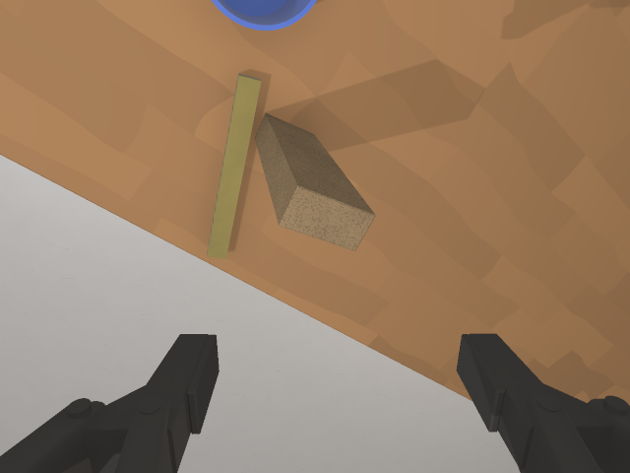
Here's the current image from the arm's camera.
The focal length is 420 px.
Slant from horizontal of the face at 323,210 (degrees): 0
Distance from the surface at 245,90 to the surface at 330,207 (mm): 171
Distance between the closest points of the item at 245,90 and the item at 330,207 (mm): 5
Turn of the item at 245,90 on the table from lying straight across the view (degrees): 75
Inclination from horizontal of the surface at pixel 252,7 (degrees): 0
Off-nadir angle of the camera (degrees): 31
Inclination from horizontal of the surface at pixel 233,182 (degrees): 0
